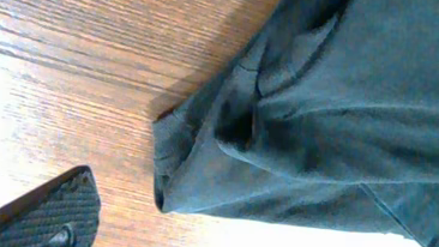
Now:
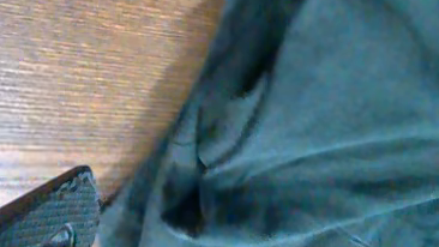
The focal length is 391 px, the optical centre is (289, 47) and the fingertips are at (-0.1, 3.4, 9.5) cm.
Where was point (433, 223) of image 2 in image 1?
out of view
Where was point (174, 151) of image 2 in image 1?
[238, 74]
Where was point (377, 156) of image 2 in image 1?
[419, 125]
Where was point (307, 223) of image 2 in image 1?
[343, 171]
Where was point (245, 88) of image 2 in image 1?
[315, 25]
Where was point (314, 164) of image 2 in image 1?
[359, 118]
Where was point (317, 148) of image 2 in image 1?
[365, 101]
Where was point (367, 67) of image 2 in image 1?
[429, 32]
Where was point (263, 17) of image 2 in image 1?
out of view
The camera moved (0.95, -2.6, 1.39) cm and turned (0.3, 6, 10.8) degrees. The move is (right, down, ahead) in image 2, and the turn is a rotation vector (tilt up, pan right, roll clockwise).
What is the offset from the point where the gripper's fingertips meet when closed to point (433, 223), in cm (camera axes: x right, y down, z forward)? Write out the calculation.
In image 1: out of view, so can't triangulate
Depth by eye ≈ 24.5 cm
Right of the camera = (x - centre x) × depth / focal length = (433 - 289) × 24.5 / 391 = 9.0 cm
Down from the camera = (y - centre y) × depth / focal length = (223 - 47) × 24.5 / 391 = 11.0 cm
Offset = (right, down, depth) - fingertips = (9.0, 11.0, 24.5) - (-0.1, 3.4, 9.5) = (9.1, 7.6, 15.0) cm
Is that point where the fingertips would close? no
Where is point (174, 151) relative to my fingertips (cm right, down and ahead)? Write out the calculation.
In image 1: (238, 74)
Lens distortion: small
Corrected for the turn = (238, 74) rotated by (-0.3, -6, -10.8) degrees = (202, 90)
Parallax in y = 90 - 151 = -61 px
Pixels from centre = 90 - 47 = 43 px
Depth = (focal length × move down - pixels from centre × move ahead) / parallax = (391 × (-2.6) - 43 × 1.39) / (-61) = (-1016.6 - 59.77) / (-61) = -1076.37 / (-61) = 17.6 cm
Right of the camera = (x - centre x) × depth / focal length = (174 - 289) × 17.6 / 391 = -5.2 cm
Down from the camera = (y - centre y) × depth / focal length = (151 - 47) × 17.6 / 391 = 4.7 cm
Offset = (right, down, depth) - fingertips = (-5.2, 4.7, 17.6) - (-0.1, 3.4, 9.5) = (-5.1, 1.3, 8.1) cm
Is that point where the fingertips would close? no
